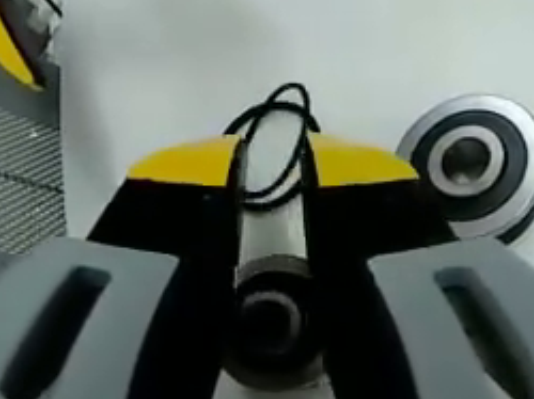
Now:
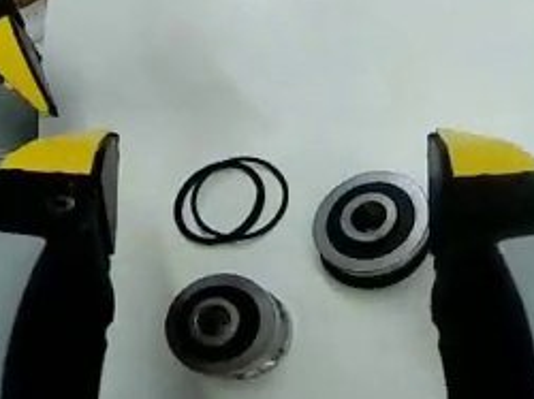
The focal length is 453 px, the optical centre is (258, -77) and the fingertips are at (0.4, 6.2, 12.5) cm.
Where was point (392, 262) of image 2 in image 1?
[503, 221]
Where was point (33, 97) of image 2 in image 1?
[8, 58]
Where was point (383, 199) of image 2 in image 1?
[483, 134]
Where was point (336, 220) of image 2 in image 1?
[421, 169]
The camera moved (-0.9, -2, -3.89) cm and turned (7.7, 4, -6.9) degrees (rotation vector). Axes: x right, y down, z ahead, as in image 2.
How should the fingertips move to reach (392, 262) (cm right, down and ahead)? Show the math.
Same point in image 1: (503, 221)
Lens distortion: too large to triangulate
Estimated depth ≈ 11.2 cm
Right of the camera ≈ 4.4 cm
Down from the camera ≈ 11.0 cm
From the fingertips = (right, down, depth) - fingertips = (4.4, 11.0, 11.2) - (0.4, 6.2, 12.5) = (4.0, 4.8, -1.3) cm
Between the fingers? no
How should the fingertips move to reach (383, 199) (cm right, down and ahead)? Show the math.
Same point in image 1: (483, 134)
Lens distortion: too large to triangulate
Estimated depth ≈ 13.2 cm
Right of the camera ≈ 4.4 cm
Down from the camera ≈ 9.6 cm
From the fingertips = (right, down, depth) - fingertips = (4.4, 9.6, 13.2) - (0.4, 6.2, 12.5) = (4.0, 3.4, 0.7) cm
Between the fingers? no
